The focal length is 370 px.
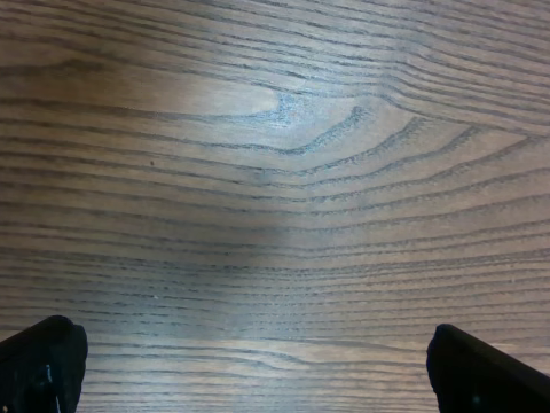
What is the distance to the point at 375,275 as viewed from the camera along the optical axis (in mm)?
195

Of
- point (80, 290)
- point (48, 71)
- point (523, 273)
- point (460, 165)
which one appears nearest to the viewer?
point (48, 71)

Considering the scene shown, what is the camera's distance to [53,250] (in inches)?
6.18

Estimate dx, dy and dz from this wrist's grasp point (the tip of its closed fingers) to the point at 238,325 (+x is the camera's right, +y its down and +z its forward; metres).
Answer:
(-0.012, 0.026, 0.091)

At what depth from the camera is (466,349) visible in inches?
3.26

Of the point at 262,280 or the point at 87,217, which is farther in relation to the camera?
the point at 262,280

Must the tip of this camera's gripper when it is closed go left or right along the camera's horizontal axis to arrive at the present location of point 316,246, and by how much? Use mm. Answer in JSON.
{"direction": "right", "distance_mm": 27}

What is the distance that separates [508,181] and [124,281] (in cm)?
19.7

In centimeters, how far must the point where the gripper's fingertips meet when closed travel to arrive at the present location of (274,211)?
8.6

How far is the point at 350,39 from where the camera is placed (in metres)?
0.16

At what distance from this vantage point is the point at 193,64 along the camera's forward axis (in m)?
0.15

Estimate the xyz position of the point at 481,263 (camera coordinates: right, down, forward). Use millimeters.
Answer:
(112, 31, 208)

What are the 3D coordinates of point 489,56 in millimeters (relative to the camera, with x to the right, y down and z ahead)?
(99, -69, 178)

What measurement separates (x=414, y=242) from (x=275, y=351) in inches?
3.59

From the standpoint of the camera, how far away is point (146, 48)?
5.73 inches

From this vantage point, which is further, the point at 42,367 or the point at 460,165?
the point at 460,165

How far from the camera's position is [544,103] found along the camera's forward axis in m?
0.19

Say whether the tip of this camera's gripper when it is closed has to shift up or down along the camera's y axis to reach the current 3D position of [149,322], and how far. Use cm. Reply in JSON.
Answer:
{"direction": "down", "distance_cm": 2.2}

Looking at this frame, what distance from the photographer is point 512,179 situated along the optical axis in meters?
0.20

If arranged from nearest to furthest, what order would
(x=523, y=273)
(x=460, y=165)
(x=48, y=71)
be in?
(x=48, y=71)
(x=460, y=165)
(x=523, y=273)

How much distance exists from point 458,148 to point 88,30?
173 millimetres

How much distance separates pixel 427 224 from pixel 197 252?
0.382ft

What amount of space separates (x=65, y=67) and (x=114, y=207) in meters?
0.06

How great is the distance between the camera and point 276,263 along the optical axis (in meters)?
0.18

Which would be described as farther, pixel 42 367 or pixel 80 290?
pixel 80 290

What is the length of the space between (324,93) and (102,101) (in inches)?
3.70

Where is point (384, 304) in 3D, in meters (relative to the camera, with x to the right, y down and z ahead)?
(0.058, 0.052, 0.201)
